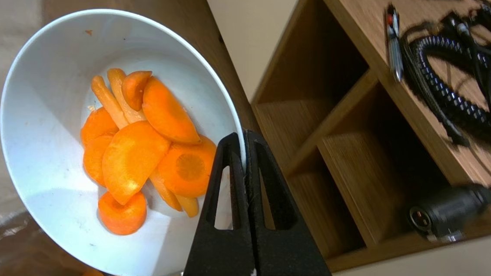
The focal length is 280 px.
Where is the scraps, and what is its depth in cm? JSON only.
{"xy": [144, 151], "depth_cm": 15.4}
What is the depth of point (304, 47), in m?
0.508
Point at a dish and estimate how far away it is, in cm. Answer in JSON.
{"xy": [48, 138], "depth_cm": 15.8}
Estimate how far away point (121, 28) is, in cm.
12.7
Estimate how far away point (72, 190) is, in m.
0.166
